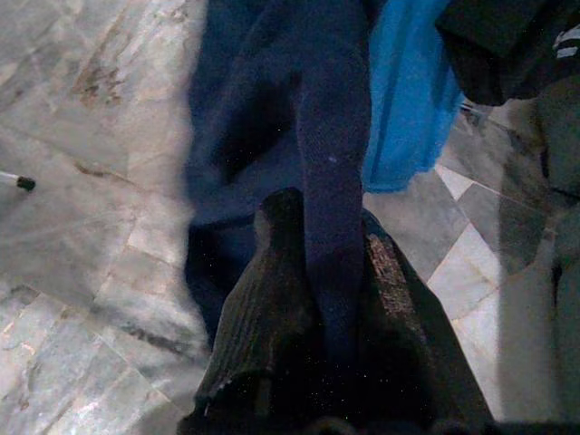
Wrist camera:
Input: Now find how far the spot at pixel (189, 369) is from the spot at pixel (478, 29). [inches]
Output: 27.6in
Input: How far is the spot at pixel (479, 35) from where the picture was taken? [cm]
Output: 48.4cm
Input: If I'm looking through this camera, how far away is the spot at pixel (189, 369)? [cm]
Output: 66.6cm
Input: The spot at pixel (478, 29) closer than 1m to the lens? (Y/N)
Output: Y
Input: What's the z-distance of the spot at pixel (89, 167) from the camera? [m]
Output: 0.862m
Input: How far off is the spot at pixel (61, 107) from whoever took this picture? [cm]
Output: 94.6cm
